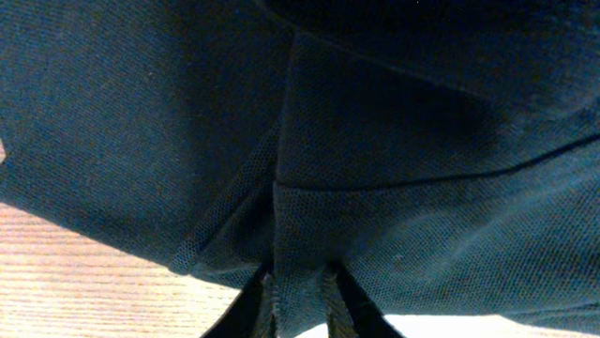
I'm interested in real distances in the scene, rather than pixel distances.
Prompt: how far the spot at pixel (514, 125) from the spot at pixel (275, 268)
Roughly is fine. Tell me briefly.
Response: Somewhere around 0.07 metres.

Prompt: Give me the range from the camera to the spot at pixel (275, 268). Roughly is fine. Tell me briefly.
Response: 0.09 metres from the camera.

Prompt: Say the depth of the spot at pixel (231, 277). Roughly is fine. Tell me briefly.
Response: Approximately 0.10 metres.

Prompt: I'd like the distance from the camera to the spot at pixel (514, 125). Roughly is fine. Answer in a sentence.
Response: That's 0.07 metres.

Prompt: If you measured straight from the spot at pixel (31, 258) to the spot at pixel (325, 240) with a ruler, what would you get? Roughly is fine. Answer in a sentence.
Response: My estimate is 0.12 metres.

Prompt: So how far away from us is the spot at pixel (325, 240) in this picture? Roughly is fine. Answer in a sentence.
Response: It's about 0.08 metres away.

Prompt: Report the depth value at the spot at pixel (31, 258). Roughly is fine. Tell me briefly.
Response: Roughly 0.12 metres from the viewpoint.

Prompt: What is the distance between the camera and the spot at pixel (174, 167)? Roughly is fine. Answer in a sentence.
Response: It's about 0.09 metres away.

